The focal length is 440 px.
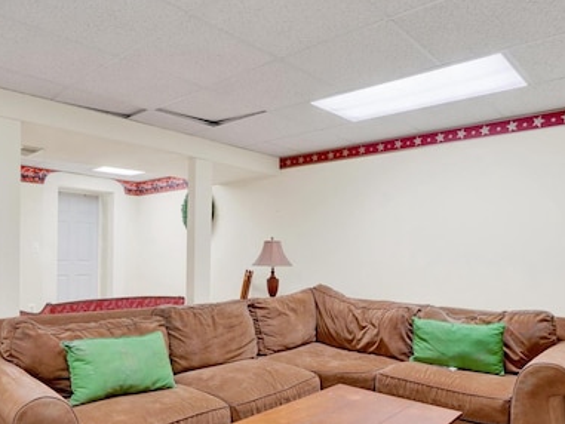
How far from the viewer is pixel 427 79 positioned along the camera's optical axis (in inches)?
115

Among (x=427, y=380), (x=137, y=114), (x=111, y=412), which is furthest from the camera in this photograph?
(x=137, y=114)

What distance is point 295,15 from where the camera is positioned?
204 cm

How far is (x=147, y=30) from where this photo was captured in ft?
6.98

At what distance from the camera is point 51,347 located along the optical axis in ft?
6.94

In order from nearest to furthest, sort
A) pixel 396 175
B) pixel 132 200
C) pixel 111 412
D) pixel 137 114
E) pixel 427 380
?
pixel 111 412 < pixel 427 380 < pixel 137 114 < pixel 396 175 < pixel 132 200

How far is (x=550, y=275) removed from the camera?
3339mm

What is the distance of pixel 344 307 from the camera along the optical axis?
384 centimetres

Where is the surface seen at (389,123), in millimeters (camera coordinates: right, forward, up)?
(837, 3682, 698)

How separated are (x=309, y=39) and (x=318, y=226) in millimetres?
2528

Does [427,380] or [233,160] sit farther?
[233,160]

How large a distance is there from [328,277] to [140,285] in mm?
3324

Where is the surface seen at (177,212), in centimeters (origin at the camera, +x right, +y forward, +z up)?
(-148, 601, -2)

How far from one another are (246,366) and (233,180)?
2.82 meters

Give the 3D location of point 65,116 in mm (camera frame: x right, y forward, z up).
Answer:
(-1602, 3142, 703)

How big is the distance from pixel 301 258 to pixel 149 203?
9.50ft

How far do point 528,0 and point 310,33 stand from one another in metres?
0.91

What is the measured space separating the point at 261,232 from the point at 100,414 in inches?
130

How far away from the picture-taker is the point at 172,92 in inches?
117

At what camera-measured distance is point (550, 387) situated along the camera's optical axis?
2368mm

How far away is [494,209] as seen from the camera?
3608 millimetres

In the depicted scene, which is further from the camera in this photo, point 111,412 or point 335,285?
point 335,285

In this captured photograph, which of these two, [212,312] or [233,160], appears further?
[233,160]
